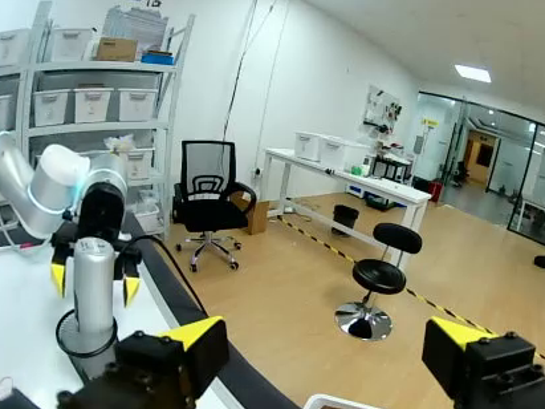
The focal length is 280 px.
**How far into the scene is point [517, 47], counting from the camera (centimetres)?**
198.5 centimetres

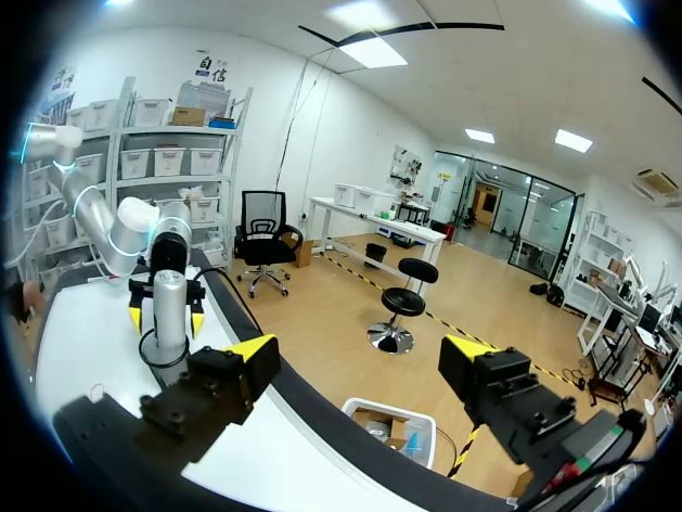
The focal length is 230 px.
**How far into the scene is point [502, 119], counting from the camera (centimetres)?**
257.6 centimetres

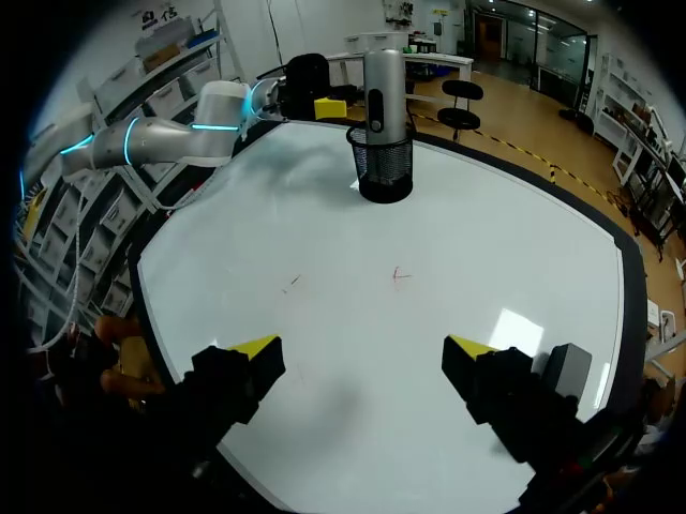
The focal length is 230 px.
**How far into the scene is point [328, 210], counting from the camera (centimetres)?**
32.2 centimetres

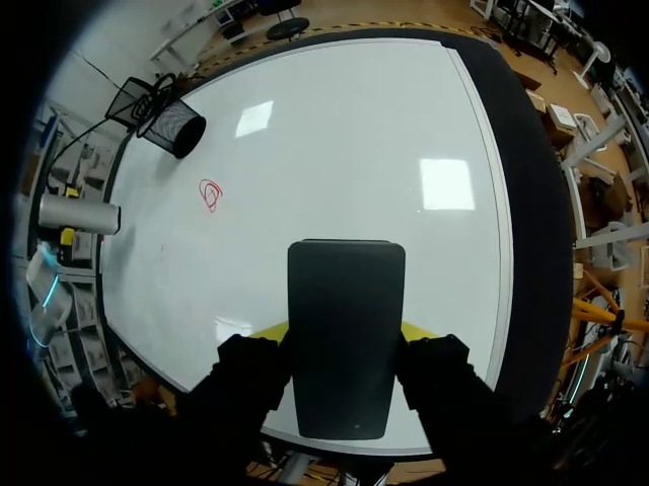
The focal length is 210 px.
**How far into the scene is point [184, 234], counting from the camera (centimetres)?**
23.9 centimetres

